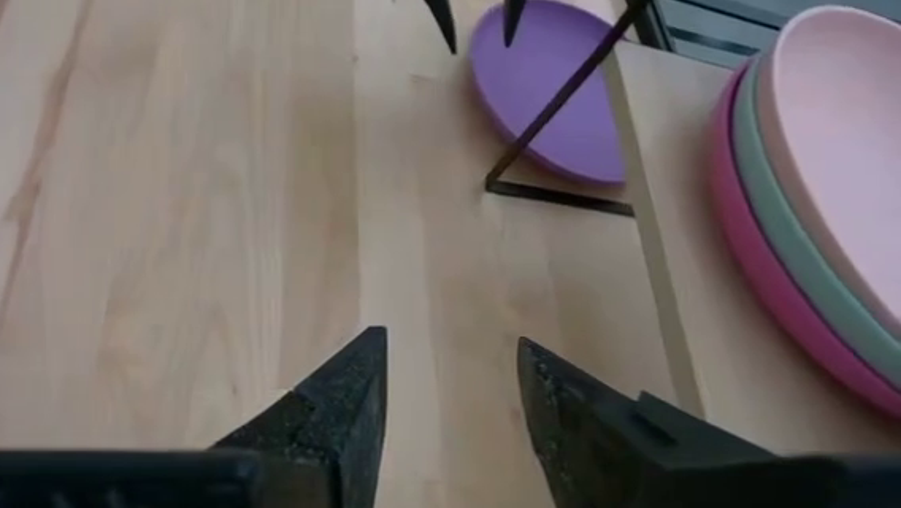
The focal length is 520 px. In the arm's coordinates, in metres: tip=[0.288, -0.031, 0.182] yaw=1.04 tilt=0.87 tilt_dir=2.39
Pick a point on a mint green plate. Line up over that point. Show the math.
Mint green plate: pixel (835, 302)
Where the gripper would land: (322, 453)
Error right in the picture ≈ 0.147 m
Error up in the picture ≈ 0.034 m
Picture right, in the arm's axes = (cos(yaw), sin(yaw)) = (cos(1.04), sin(1.04)) = (0.506, 0.862)
Picture up, in the arm's axes = (-sin(yaw), cos(yaw)) = (-0.862, 0.506)
Move = error right × picture right + error up × picture up = 0.147 × (0.506, 0.862) + 0.034 × (-0.862, 0.506) = (0.045, 0.144) m
Target = tip + move = (0.288, -0.031) + (0.045, 0.144) = (0.333, 0.113) m
Length of the move = √(0.045² + 0.144²) = 0.151 m
Lined up already (within 0.02 m)? 0.151 ≥ 0.02, so no
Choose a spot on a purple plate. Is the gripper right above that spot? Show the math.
Purple plate: pixel (522, 72)
Where the gripper would land: (322, 453)
Error right in the picture ≈ 0.149 m
Error up in the picture ≈ 0.315 m
Picture right, in the arm's axes = (cos(yaw), sin(yaw)) = (cos(1.04), sin(1.04)) = (0.506, 0.862)
Picture up, in the arm's axes = (-sin(yaw), cos(yaw)) = (-0.862, 0.506)
Move = error right × picture right + error up × picture up = 0.149 × (0.506, 0.862) + 0.315 × (-0.862, 0.506) = (-0.196, 0.288) m
Target = tip + move = (0.288, -0.031) + (-0.196, 0.288) = (0.092, 0.257) m
Length of the move = √((-0.196)² + 0.288²) = 0.348 m
Lined up (within 0.02 m)? 0.348 ≥ 0.02, so no
